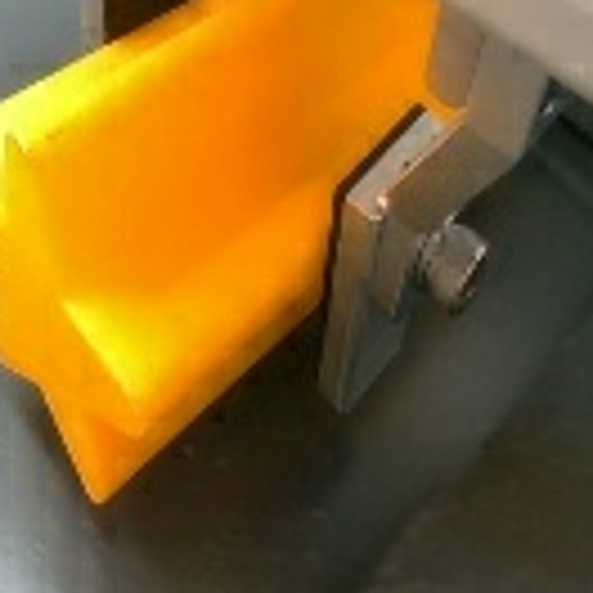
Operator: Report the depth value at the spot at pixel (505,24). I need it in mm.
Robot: approximately 73mm
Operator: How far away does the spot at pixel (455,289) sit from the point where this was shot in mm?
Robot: approximately 120mm
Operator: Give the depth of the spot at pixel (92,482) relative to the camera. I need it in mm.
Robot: approximately 127mm
